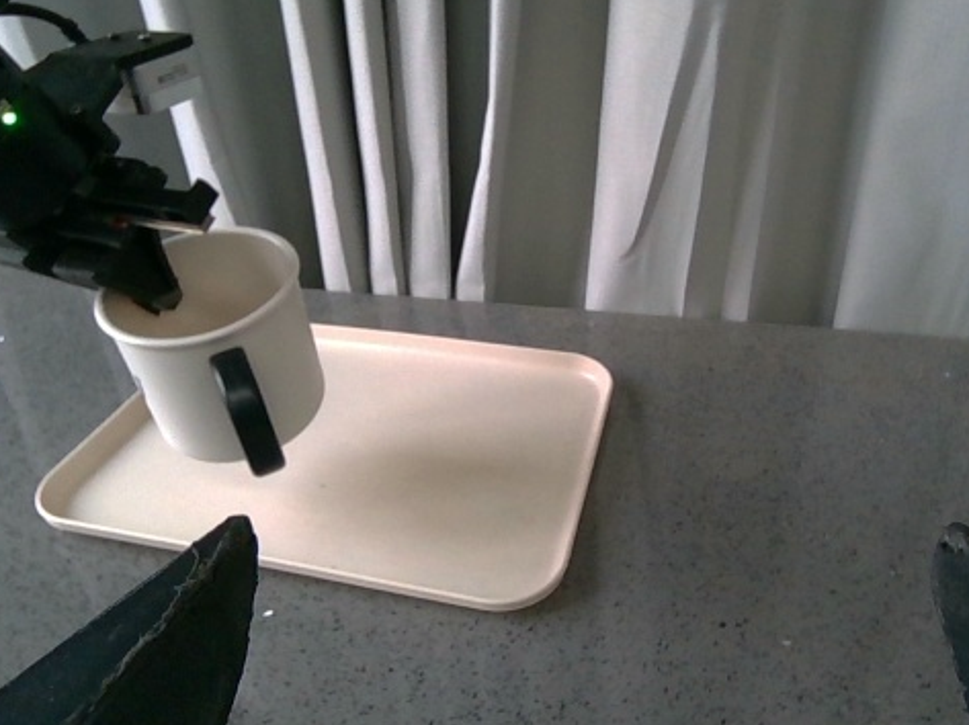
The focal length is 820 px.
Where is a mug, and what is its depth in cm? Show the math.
Location: (226, 371)
Edge pixels: (146, 399), (304, 308)
Apparent span = sqrt((304 - 146)**2 + (399 - 308)**2) = 182 px
Real span ~ 8.5 cm
Distance from the camera = focal length * real span / apparent span = 820 * 8.5 / 182 = 38.3 cm
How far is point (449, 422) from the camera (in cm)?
52.6
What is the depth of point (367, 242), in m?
0.666
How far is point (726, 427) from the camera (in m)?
0.519
